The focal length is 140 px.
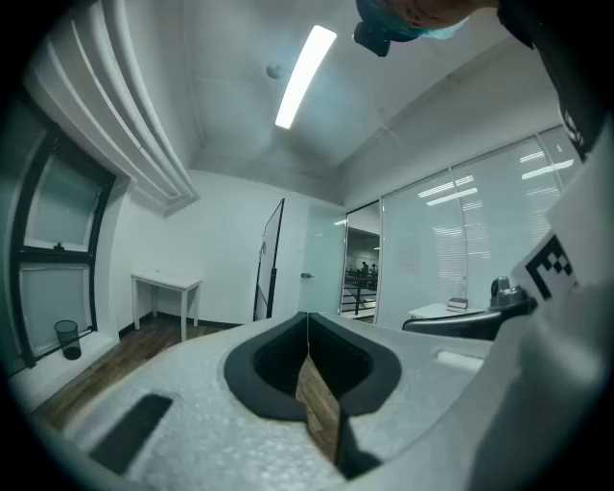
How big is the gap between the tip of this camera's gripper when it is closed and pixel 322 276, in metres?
2.686

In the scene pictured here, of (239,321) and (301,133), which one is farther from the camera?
(301,133)

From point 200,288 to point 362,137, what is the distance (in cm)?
406.0

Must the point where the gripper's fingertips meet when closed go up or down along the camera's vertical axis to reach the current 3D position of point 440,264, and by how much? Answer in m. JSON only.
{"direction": "down", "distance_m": 0.182}

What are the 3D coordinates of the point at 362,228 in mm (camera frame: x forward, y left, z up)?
(3356, -1306, 367)

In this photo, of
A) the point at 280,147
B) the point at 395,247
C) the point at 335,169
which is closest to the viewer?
the point at 395,247

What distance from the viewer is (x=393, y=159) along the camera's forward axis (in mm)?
2190

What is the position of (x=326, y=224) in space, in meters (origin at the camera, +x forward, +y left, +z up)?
(2.876, -0.377, 0.383)

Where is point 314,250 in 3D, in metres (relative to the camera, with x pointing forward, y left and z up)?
(2.713, -0.118, -0.130)

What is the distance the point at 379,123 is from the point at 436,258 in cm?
255.7

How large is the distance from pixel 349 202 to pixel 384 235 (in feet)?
4.255

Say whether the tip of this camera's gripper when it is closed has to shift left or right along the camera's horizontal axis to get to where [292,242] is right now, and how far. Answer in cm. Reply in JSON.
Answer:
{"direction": "left", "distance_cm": 29.1}

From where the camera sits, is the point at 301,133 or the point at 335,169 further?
the point at 335,169

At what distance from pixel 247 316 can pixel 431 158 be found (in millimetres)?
3825

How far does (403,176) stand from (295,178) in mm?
2041

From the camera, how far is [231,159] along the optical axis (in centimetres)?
239.7

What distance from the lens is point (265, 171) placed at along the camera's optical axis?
103.64 inches

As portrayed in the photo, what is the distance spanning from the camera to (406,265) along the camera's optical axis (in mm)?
1713

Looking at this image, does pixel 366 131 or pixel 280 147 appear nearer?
pixel 366 131

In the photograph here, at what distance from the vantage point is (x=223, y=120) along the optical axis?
6.296ft

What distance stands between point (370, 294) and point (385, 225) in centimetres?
221.1

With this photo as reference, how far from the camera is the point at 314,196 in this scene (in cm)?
295.2

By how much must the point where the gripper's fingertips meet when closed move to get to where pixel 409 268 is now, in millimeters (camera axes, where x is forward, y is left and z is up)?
(1561, -1325, -266)

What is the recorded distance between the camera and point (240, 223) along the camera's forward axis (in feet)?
7.510

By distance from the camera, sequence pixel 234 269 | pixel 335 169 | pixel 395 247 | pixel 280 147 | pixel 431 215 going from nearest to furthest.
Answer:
pixel 431 215, pixel 395 247, pixel 234 269, pixel 280 147, pixel 335 169

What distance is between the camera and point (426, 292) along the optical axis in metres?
1.408

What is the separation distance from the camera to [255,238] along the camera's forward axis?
236.0 cm
